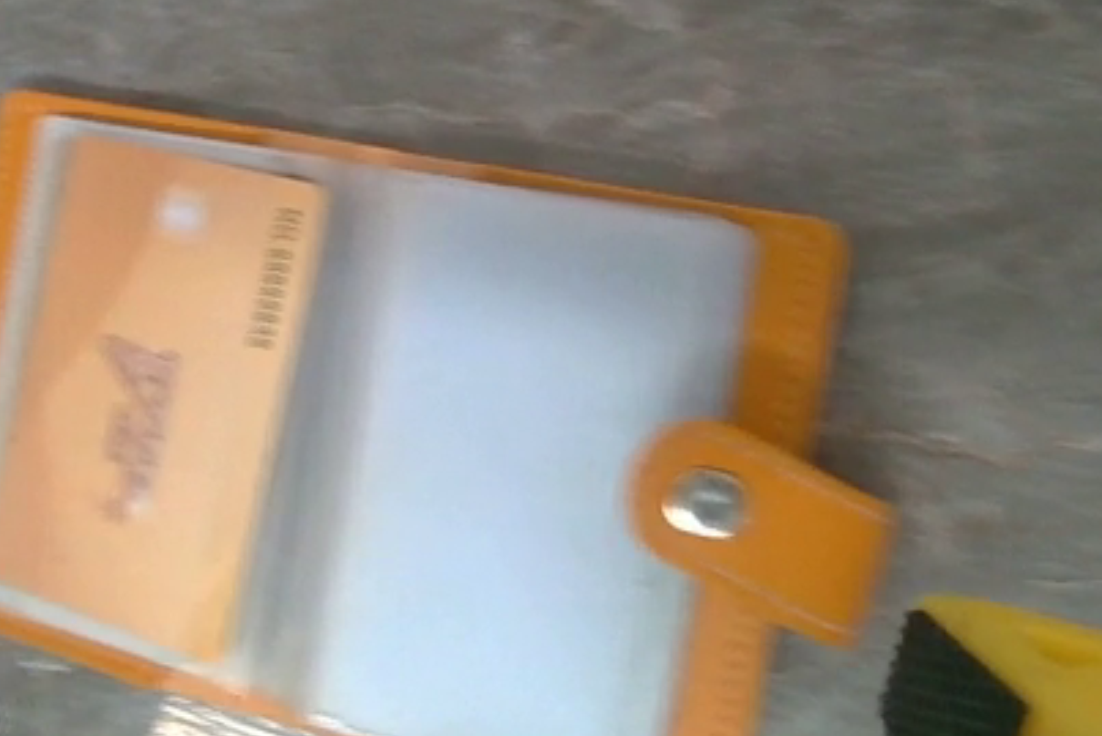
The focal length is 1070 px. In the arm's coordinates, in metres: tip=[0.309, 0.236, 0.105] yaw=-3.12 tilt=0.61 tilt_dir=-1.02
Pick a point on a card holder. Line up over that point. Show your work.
Card holder: at (526, 523)
Where the gripper would land: (600, 497)
Offset right in the picture ~ -0.012 m
Offset up in the picture ~ -0.005 m
Picture right, in the arm's axes = (cos(yaw), sin(yaw)) = (cos(-3.12), sin(-3.12)) = (-1.000, -0.022)
Picture up, in the arm's axes = (-sin(yaw), cos(yaw)) = (0.022, -1.000)
Move = offset right * picture right + offset up * picture up = -0.012 * (-1.000, -0.022) + (-0.005) * (0.022, -1.000) = (0.012, 0.005) m
Goal = tip + move = (0.309, 0.236) + (0.012, 0.005) = (0.321, 0.241) m
Length of the move = sqrt(0.012**2 + 0.005**2) = 0.013 m
Lined up before moving (within 0.02 m)? 0.013 < 0.02, so yes
